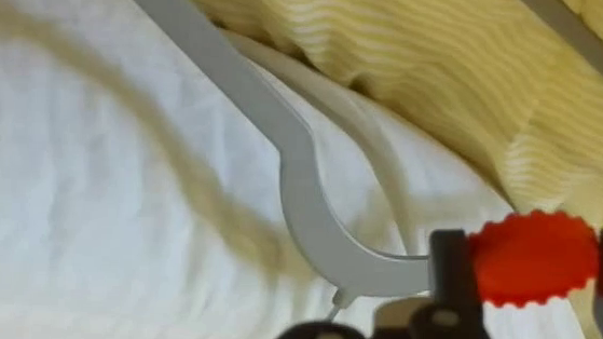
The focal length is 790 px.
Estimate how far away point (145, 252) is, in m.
0.261
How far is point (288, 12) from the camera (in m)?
0.313
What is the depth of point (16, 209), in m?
0.222
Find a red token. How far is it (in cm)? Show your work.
Pixel: (533, 251)
Endpoints: (527, 214), (543, 302)
Size in pixels = sqrt((543 - 527)^2 + (302 - 214)^2) = 89 px
Real size: about 1.9 cm
Distance = focal length * real size / size in pixels = 790 * 1.9 / 89 = 16.9 cm
